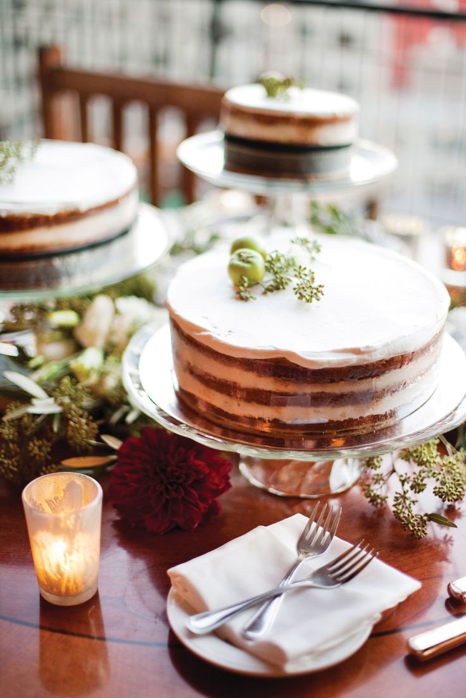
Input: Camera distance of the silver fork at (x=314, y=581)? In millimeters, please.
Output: 845 mm.
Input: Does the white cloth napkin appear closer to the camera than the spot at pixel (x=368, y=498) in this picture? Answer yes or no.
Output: Yes.
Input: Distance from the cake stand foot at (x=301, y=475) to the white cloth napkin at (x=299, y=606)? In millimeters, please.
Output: 197 mm.
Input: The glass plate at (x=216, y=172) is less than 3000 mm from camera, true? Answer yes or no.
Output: Yes.
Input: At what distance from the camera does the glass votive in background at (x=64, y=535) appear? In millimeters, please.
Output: 830 mm.
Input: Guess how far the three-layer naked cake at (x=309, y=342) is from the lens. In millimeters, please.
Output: 910 mm.
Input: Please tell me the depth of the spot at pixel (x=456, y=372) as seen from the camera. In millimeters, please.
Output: 1037 mm.
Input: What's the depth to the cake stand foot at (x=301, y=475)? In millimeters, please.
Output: 1008 mm.
